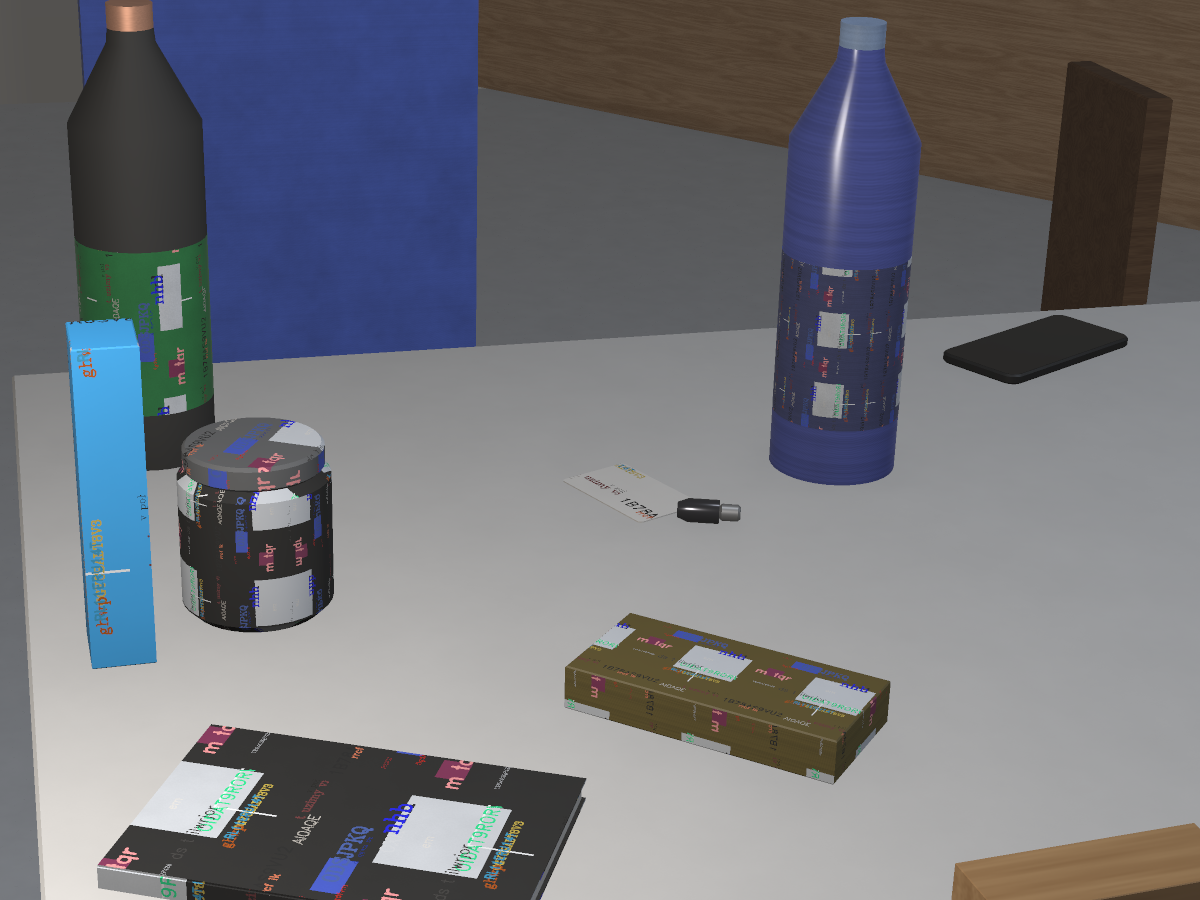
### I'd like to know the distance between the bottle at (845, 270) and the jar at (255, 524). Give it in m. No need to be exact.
0.4 m

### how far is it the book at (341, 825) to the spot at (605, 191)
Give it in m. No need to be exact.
4.0 m

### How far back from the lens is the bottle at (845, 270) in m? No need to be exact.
1.4 m

